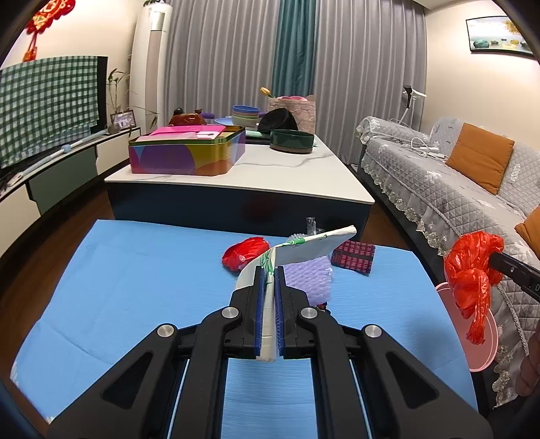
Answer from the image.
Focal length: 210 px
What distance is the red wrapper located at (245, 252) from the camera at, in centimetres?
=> Its depth is about 30.3cm.
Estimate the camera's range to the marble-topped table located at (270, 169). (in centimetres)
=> Depth: 44.9cm.
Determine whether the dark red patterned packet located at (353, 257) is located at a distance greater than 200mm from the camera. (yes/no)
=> Yes
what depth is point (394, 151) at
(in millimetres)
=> Looks like 1078mm.
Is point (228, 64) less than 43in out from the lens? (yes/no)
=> No
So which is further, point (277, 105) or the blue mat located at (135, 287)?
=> Point (277, 105) lies farther out.
